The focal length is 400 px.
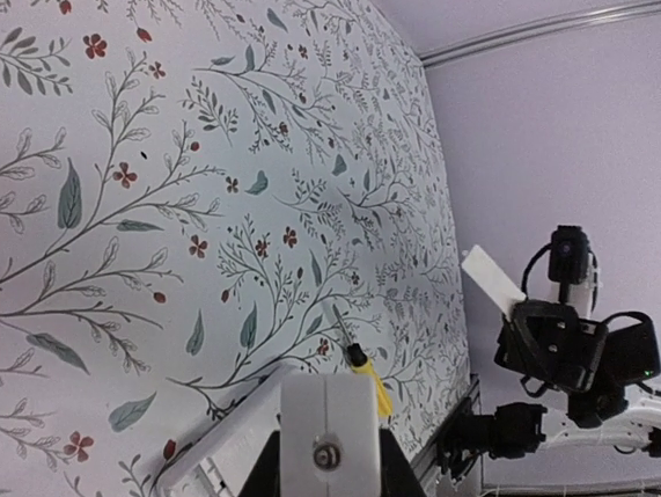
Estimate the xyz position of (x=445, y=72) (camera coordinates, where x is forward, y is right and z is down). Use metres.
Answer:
(0.846, 0.271, -0.415)

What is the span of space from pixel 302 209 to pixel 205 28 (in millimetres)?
166

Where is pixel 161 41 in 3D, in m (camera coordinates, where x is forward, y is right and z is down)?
(0.217, -0.110, -0.135)

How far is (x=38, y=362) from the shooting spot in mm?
137

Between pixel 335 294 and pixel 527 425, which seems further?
pixel 527 425

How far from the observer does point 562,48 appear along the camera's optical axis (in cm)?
69.9

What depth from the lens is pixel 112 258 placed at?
17.9 centimetres

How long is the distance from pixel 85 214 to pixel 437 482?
0.580 meters

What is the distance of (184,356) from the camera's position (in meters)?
0.208

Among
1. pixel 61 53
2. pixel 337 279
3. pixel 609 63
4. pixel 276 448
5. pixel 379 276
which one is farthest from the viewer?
pixel 609 63

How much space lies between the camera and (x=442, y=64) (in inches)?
33.40

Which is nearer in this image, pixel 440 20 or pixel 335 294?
pixel 335 294

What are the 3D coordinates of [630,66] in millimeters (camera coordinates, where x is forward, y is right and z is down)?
(619, 646, -390)

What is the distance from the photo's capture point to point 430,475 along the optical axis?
493 mm

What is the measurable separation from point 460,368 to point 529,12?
29.82 inches

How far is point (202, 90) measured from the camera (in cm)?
24.6

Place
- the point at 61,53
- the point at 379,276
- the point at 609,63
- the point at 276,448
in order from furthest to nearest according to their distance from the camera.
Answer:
1. the point at 609,63
2. the point at 379,276
3. the point at 61,53
4. the point at 276,448

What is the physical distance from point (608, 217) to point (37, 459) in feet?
2.906

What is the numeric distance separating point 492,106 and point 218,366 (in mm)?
804

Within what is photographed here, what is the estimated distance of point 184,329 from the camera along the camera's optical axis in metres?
0.211

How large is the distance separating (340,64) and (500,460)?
847mm

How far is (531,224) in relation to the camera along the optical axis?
2.433 ft

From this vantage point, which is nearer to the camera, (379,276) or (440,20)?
(379,276)
